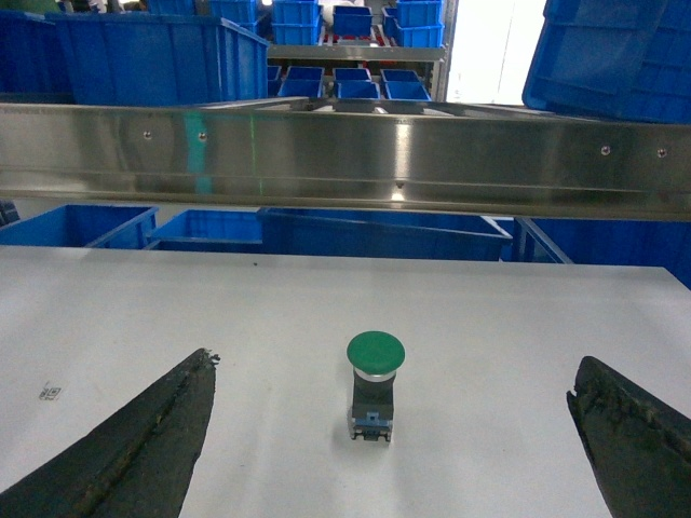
Am I, at my fingertips, closer than 6 inches to the green button? Return JSON.
=> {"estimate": false}
